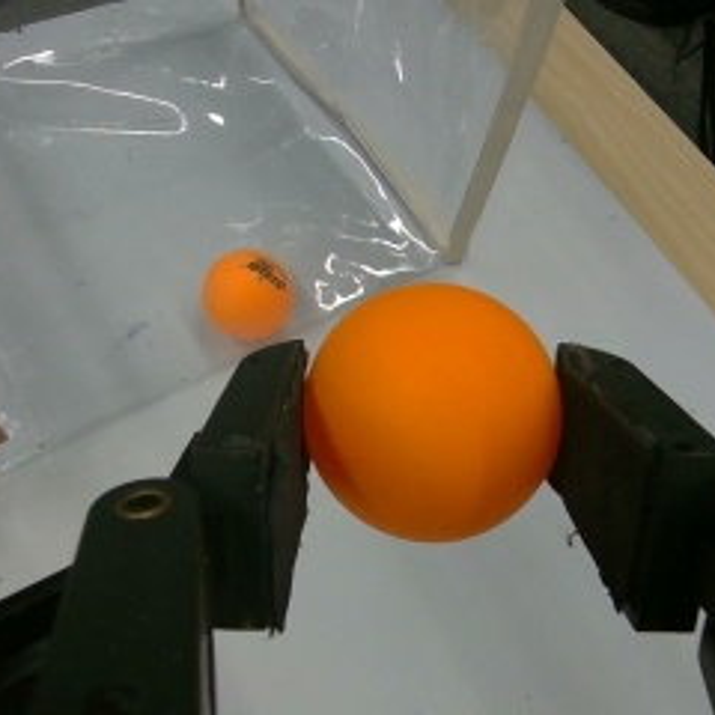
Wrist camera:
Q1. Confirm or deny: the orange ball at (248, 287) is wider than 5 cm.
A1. no

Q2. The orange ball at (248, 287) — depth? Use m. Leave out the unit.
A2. 0.273

